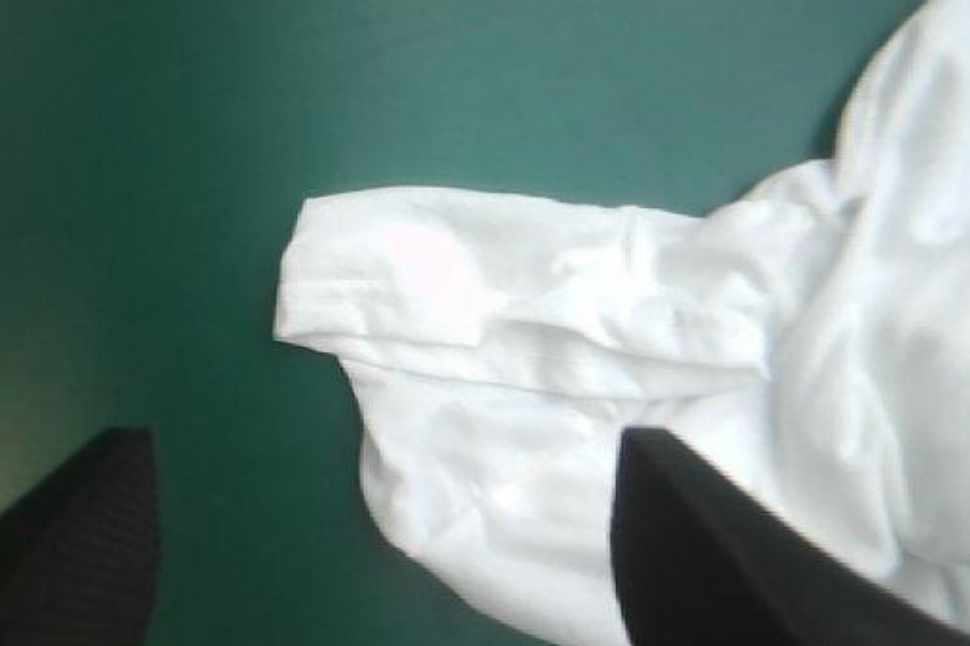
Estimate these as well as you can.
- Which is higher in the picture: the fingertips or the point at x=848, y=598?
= the fingertips
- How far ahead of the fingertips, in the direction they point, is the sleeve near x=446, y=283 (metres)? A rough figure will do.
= 0.20
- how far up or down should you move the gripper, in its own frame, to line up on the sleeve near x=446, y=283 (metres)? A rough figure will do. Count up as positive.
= -0.06
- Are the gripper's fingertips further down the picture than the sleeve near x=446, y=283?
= yes
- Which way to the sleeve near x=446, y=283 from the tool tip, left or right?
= right
